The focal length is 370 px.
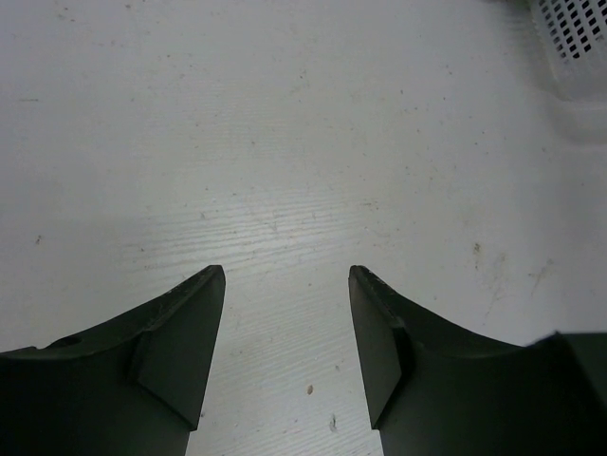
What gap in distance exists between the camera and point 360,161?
0.31 m

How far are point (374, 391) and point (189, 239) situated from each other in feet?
0.55

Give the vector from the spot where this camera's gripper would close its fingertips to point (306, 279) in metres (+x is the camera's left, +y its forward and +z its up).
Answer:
(-0.012, 0.114, -0.016)

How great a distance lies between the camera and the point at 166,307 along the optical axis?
0.324 feet

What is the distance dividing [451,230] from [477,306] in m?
0.07

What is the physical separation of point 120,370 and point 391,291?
0.249ft

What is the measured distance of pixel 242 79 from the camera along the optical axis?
283 mm

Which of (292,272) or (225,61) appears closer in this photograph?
(292,272)

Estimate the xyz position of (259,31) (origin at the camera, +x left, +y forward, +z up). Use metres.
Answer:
(0.030, 0.300, 0.164)

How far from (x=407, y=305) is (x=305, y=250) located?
17.2 cm

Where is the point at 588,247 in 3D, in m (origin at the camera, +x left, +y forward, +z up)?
(-0.318, 0.399, -0.015)

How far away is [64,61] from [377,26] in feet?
0.90

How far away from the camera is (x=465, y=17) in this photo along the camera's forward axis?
0.41 meters

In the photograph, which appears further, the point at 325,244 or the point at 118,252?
the point at 325,244

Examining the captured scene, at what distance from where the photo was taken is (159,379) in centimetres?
8.5

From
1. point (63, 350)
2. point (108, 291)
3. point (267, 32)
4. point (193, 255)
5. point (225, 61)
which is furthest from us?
point (267, 32)

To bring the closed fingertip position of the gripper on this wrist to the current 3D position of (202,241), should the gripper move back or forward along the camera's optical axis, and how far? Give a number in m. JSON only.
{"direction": "forward", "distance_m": 0.093}

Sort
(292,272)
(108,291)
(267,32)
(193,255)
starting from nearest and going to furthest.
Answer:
(108,291) < (193,255) < (292,272) < (267,32)

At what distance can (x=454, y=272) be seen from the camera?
318 mm

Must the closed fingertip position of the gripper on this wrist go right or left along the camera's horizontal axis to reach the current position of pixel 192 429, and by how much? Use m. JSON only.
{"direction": "left", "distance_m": 0.027}

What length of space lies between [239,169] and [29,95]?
0.442 feet

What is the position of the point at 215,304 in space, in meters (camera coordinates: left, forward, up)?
(0.030, 0.140, -0.027)

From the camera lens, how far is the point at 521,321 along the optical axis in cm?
33.4

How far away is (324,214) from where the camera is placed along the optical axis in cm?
28.2

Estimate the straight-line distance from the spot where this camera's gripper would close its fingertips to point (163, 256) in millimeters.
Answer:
113

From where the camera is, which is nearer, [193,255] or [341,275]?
[193,255]

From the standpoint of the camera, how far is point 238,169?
0.26m
